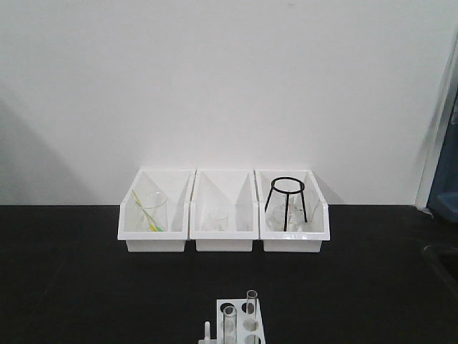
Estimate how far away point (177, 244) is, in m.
0.805
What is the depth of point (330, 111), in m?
0.901
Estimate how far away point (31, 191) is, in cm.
99.7
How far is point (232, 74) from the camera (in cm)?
86.4
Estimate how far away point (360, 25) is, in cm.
81.9
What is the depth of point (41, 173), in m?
0.977
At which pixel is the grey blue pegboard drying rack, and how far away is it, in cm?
(444, 201), 94.0 cm
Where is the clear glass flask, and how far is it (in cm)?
(293, 208), 86.6 cm
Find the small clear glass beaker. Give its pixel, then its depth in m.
(219, 217), 0.929 m
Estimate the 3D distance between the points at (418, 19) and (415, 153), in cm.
33.6
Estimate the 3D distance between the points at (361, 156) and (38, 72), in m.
0.857
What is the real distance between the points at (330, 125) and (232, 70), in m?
0.290
